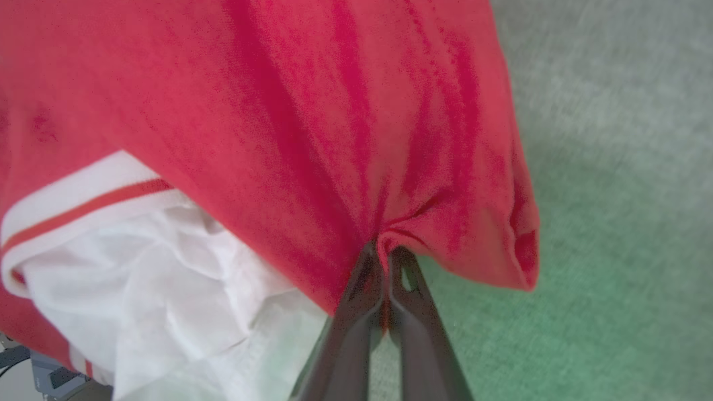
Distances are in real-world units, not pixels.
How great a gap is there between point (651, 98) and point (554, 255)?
1.92 inches

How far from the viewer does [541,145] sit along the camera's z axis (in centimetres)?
8.8

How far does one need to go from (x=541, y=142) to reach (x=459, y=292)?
50mm

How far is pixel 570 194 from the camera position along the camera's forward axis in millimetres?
89

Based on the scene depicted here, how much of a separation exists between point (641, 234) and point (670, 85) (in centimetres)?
4.0

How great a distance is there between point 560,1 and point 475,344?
4.03 inches

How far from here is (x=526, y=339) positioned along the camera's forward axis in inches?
3.96

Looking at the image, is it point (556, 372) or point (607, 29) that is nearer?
point (607, 29)

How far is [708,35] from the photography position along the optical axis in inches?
2.86

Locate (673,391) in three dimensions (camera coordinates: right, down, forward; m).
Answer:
(0.096, 0.058, 0.092)

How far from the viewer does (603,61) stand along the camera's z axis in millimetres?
80

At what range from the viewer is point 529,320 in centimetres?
9.9

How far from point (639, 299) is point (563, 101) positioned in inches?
2.41

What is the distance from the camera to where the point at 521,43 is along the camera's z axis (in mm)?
84

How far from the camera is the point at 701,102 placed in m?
0.076

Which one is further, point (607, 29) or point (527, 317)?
point (527, 317)

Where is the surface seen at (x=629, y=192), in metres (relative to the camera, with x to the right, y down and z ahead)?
(0.074, -0.002, 0.085)

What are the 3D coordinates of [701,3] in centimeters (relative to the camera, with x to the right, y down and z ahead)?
(8.6, -4.9, 7.2)

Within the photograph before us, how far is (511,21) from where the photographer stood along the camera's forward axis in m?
0.083

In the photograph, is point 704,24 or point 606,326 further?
point 606,326
